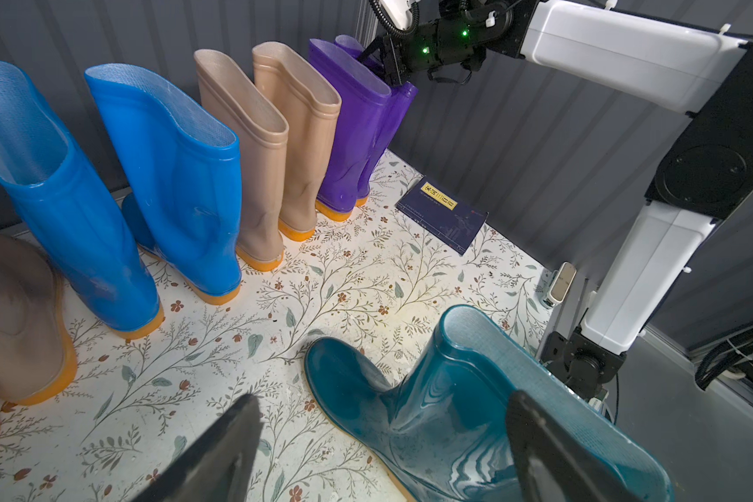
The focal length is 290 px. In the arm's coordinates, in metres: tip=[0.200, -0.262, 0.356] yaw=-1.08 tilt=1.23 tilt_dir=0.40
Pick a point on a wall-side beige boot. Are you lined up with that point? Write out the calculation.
Wall-side beige boot: at (36, 375)
Going straight down, the gripper lands at: (309, 497)
Gap right in the picture: about -0.294 m
Gap up in the picture: about 0.084 m
Picture right, in the arm's axes = (cos(yaw), sin(yaw)) = (cos(-1.08), sin(-1.08)) = (0.471, -0.882)
Picture up, in the arm's axes = (-sin(yaw), cos(yaw)) = (0.882, 0.471)
Move = gap right * picture right + gap up * picture up = -0.294 * (0.471, -0.882) + 0.084 * (0.882, 0.471) = (-0.064, 0.299) m
Goal = tip + move = (0.200, -0.262) + (-0.064, 0.299) = (0.136, 0.037) m
Length of the move = sqrt((-0.064)^2 + 0.299^2) = 0.306 m
Lined up (within 0.02 m)? 0.306 >= 0.02, so no
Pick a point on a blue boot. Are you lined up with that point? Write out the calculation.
Blue boot: at (175, 145)
Going straight down, the gripper lands at: (309, 497)
Gap right in the picture: about -0.180 m
Gap up in the picture: about 0.225 m
Picture right, in the arm's axes = (cos(yaw), sin(yaw)) = (cos(-1.08), sin(-1.08)) = (0.471, -0.882)
Picture up, in the arm's axes = (-sin(yaw), cos(yaw)) = (0.882, 0.471)
Move = gap right * picture right + gap up * picture up = -0.180 * (0.471, -0.882) + 0.225 * (0.882, 0.471) = (0.114, 0.265) m
Goal = tip + move = (0.200, -0.262) + (0.114, 0.265) = (0.314, 0.003) m
Length of the move = sqrt(0.114^2 + 0.265^2) = 0.288 m
Lined up (within 0.02 m)? 0.288 >= 0.02, so no
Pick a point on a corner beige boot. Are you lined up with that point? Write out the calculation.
Corner beige boot: at (234, 102)
Going straight down, the gripper lands at: (309, 497)
Gap right in the picture: about -0.143 m
Gap up in the picture: about 0.283 m
Picture right, in the arm's axes = (cos(yaw), sin(yaw)) = (cos(-1.08), sin(-1.08)) = (0.471, -0.882)
Picture up, in the arm's axes = (-sin(yaw), cos(yaw)) = (0.882, 0.471)
Move = gap right * picture right + gap up * picture up = -0.143 * (0.471, -0.882) + 0.283 * (0.882, 0.471) = (0.182, 0.259) m
Goal = tip + move = (0.200, -0.262) + (0.182, 0.259) = (0.382, -0.003) m
Length of the move = sqrt(0.182^2 + 0.259^2) = 0.317 m
Lined up (within 0.02 m)? 0.317 >= 0.02, so no
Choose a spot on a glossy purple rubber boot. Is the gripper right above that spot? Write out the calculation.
Glossy purple rubber boot: at (365, 92)
Going straight down, the gripper lands at: (309, 497)
Gap right in the picture: about -0.004 m
Gap up in the picture: about 0.397 m
Picture right, in the arm's axes = (cos(yaw), sin(yaw)) = (cos(-1.08), sin(-1.08)) = (0.471, -0.882)
Picture up, in the arm's axes = (-sin(yaw), cos(yaw)) = (0.882, 0.471)
Move = gap right * picture right + gap up * picture up = -0.004 * (0.471, -0.882) + 0.397 * (0.882, 0.471) = (0.348, 0.191) m
Goal = tip + move = (0.200, -0.262) + (0.348, 0.191) = (0.548, -0.071) m
Length of the move = sqrt(0.348^2 + 0.191^2) = 0.397 m
Lined up (within 0.02 m)? 0.397 >= 0.02, so no
